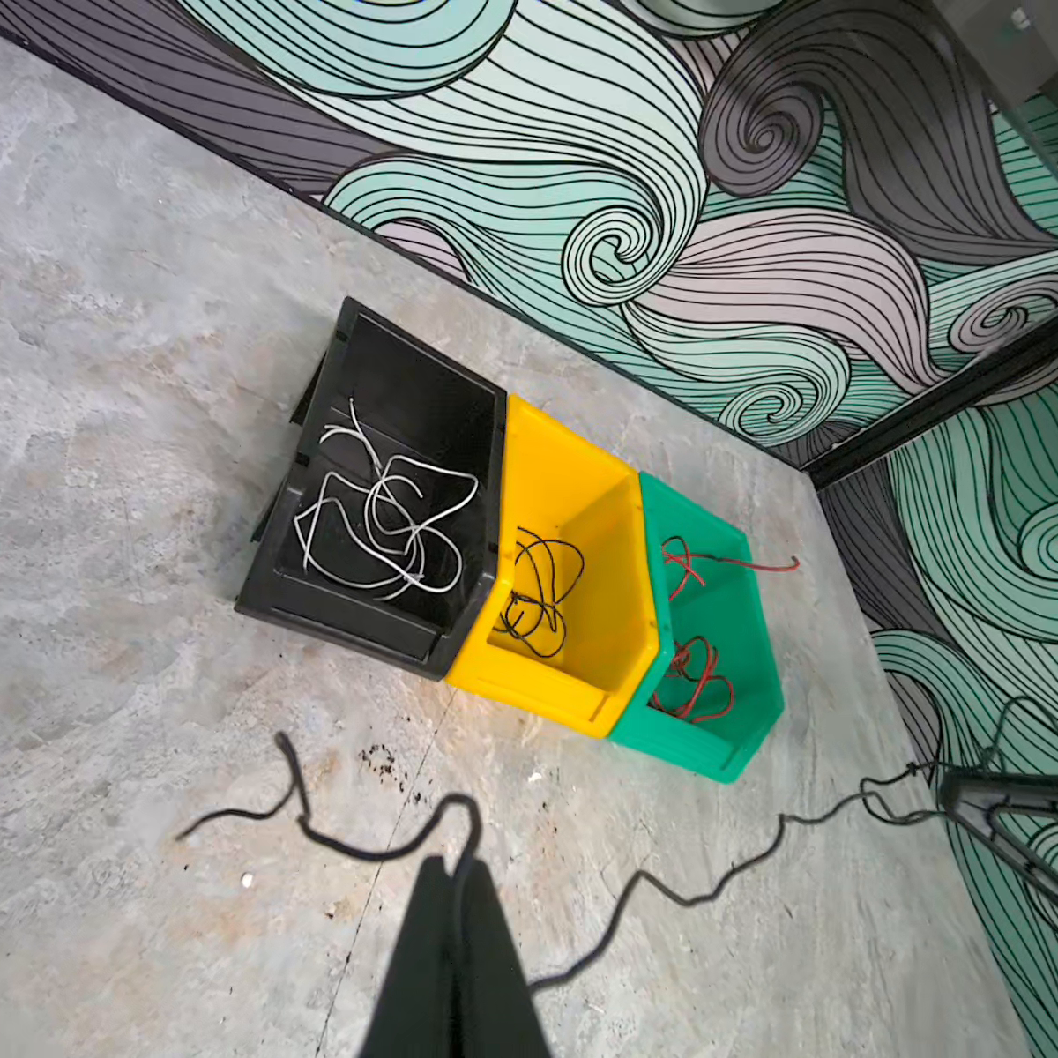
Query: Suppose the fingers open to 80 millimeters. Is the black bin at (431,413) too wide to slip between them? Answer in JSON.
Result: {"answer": true}
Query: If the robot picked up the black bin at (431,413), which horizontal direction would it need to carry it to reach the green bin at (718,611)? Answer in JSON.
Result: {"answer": "right"}
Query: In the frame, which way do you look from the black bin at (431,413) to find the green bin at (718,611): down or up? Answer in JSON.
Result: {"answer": "down"}
